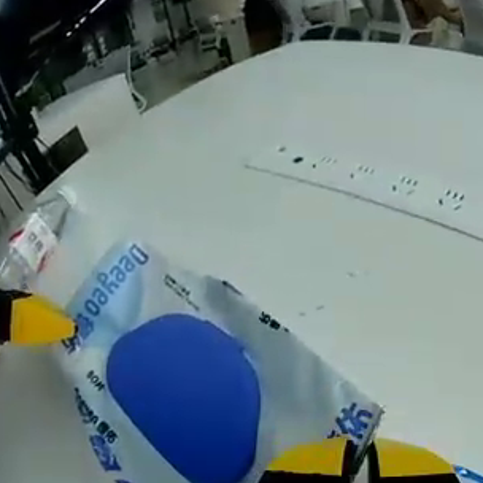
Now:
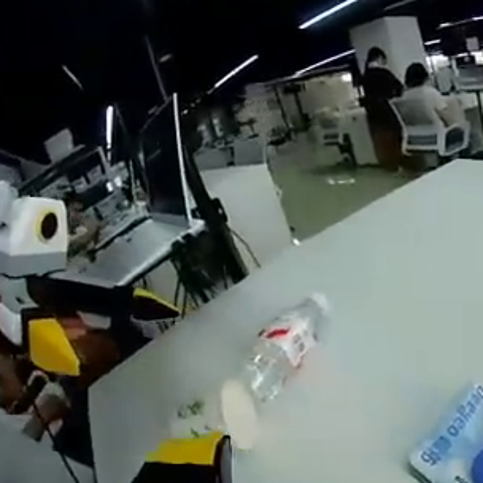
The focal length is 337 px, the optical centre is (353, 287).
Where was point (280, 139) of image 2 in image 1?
[162, 49]
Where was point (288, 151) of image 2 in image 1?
[169, 61]
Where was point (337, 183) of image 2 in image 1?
hidden
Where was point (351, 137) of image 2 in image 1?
[229, 40]
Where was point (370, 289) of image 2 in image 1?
[126, 172]
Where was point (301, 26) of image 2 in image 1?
out of view
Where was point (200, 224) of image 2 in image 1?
out of view
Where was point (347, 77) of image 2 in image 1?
out of view
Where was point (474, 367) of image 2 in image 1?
[170, 241]
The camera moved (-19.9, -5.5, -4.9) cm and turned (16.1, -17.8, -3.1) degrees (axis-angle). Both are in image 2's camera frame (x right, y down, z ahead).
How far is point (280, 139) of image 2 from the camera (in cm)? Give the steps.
Match in image 1: (162, 49)
Lens distortion: too large to triangulate
Depth by eye ~ 489.5 cm
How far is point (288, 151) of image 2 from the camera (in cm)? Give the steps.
Match in image 1: (169, 61)
Lens distortion: too large to triangulate
Depth by eye ~ 490.7 cm
